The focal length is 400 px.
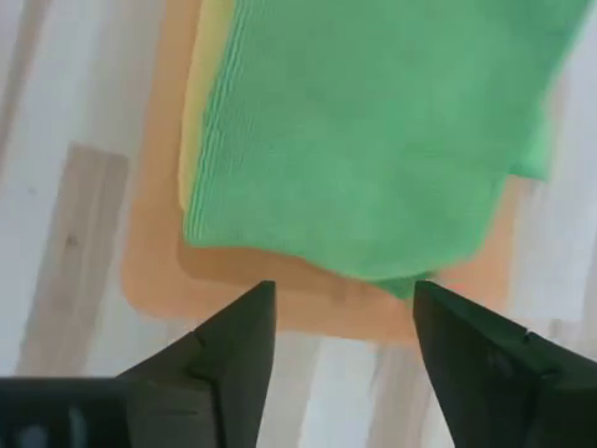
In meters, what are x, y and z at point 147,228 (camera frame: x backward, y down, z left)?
(-0.247, 0.003, 0.092)

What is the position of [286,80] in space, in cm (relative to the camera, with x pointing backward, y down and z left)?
(-17.7, -6.3, 0.5)

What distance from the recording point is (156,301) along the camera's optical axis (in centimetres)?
24.8

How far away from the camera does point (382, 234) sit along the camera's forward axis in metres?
0.203

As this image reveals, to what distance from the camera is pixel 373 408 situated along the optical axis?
258 millimetres

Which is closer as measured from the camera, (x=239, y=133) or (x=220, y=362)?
(x=220, y=362)

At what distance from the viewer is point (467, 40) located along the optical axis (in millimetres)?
178

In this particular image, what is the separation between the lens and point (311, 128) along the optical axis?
0.606 feet

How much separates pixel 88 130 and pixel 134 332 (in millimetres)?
126

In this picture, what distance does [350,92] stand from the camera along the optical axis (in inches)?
7.15

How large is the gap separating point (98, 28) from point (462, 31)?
210 mm

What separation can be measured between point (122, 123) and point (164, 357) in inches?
8.56

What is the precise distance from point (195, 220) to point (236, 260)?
6.3cm

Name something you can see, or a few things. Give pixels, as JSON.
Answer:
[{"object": "yellow towel", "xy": [197, 125]}]

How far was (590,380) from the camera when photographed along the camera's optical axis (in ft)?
0.184

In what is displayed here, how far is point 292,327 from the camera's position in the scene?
25.4cm

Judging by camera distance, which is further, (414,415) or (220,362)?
(414,415)
